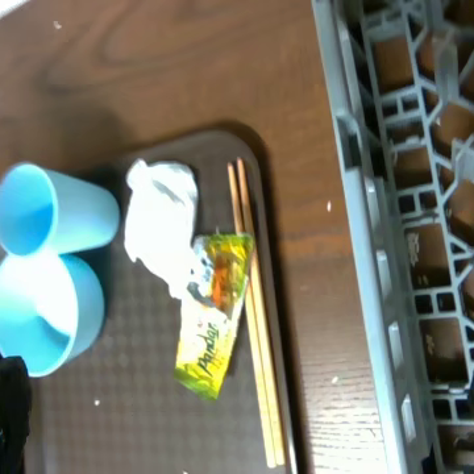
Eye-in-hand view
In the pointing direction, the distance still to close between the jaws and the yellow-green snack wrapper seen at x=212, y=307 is 21.2 cm.
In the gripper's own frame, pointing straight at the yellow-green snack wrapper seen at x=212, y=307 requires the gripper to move down.
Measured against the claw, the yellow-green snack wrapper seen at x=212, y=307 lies left.
